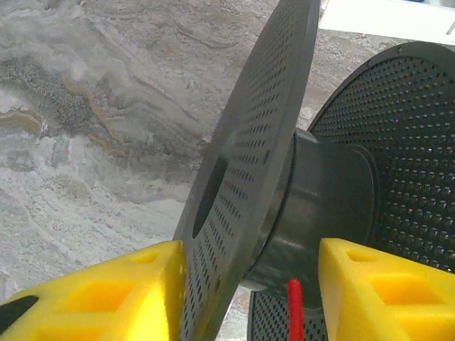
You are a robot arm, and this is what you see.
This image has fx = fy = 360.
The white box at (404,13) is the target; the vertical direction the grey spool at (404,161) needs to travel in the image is up.
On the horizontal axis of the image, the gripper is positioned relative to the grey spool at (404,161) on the left.
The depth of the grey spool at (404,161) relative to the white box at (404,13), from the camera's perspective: closer.
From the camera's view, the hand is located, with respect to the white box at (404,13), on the left.
